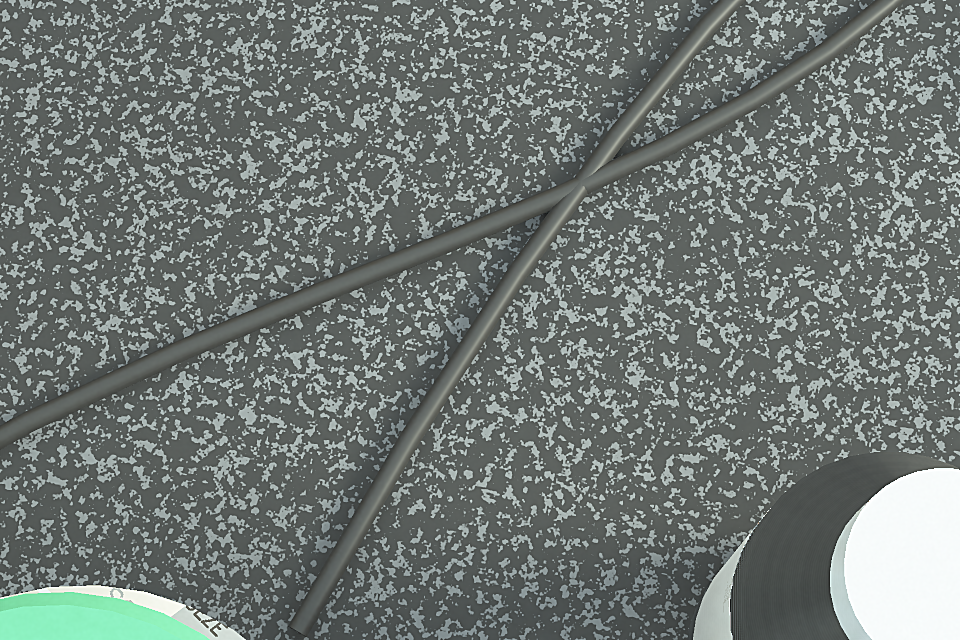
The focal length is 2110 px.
Query: How far is the spot at pixel (x=840, y=565) from me, looking through this camera, in centimetres? No need to be exact.
Result: 31 centimetres
Query: Estimate depth: the spot at pixel (x=379, y=194). [centimetres] No need to be exact.
Result: 46 centimetres
Query: How far off is the spot at pixel (x=344, y=430) from whoever took this picture, in centimetres? No need to be exact.
Result: 44 centimetres
Query: I need to know if the spot at pixel (x=112, y=381) is closer than 29 centimetres to the camera. True or false?
Result: False
Query: From the camera, how far is the spot at pixel (x=54, y=399), in centimetres? No need to be exact.
Result: 44 centimetres
Query: What's the range from the camera to the spot at pixel (x=822, y=459), in centimetres? No need to be exact.
Result: 44 centimetres
